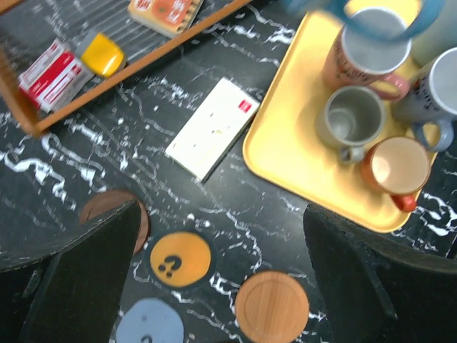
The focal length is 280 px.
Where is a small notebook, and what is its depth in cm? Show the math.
Location: (168, 17)
Edge pixels: (133, 18), (193, 18)
Apparent size = 193 − 133 = 60 px
True size ≈ 8.0 cm
Depth = focal length × true size / apparent size = 280 × 8.0 / 60 = 37.3 cm
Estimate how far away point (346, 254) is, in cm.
9.5
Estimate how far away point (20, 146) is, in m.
0.361
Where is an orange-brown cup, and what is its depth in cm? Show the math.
Location: (395, 166)
Edge pixels: (372, 147), (422, 186)
Apparent size = √((422 − 372)² + (186 − 147)²) = 63 px
True size ≈ 6.6 cm
Depth = focal length × true size / apparent size = 280 × 6.6 / 63 = 29.3 cm
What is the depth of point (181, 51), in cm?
36.7
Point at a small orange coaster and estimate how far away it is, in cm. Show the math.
Location: (272, 304)
Edge pixels: (235, 306), (308, 306)
Apparent size = 308 − 235 = 73 px
True size ≈ 8.9 cm
Depth = focal length × true size / apparent size = 280 × 8.9 / 73 = 34.1 cm
